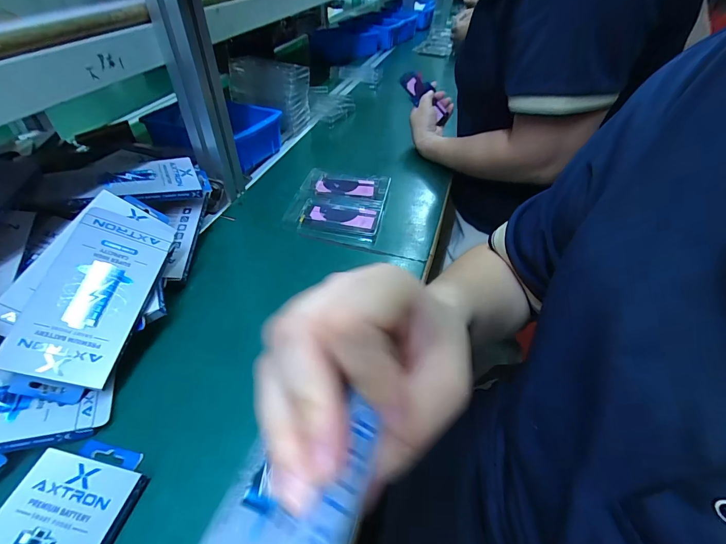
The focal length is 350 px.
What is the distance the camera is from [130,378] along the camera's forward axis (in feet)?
1.034

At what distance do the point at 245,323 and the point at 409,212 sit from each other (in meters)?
0.281

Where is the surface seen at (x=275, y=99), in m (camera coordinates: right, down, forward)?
(-0.156, -0.307, 0.627)

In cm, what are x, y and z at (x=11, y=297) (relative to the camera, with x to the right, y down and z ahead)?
(-29.5, 2.1, 29.0)

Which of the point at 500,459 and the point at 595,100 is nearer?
the point at 500,459

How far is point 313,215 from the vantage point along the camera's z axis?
0.485 meters

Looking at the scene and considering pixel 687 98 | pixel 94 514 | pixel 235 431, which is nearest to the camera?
pixel 687 98

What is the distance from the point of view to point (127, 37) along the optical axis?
0.355m

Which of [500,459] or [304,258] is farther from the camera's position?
[304,258]

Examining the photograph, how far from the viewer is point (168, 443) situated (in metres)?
0.276

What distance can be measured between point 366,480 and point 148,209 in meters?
0.377

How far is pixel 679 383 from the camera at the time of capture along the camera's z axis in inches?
6.57

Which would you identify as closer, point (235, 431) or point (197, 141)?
point (235, 431)

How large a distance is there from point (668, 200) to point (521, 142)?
0.281 metres

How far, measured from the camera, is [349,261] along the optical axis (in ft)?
1.428

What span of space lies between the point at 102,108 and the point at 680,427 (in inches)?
31.91

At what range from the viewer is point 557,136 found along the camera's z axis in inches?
16.11

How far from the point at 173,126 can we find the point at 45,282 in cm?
36.0

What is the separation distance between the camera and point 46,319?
284 mm

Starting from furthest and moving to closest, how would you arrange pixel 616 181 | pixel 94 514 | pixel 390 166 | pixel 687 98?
pixel 390 166, pixel 94 514, pixel 616 181, pixel 687 98

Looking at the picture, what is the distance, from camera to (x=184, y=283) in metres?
0.396

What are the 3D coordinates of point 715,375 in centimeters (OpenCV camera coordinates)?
(15.5, 4.5, 15.7)

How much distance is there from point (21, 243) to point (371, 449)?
405 mm
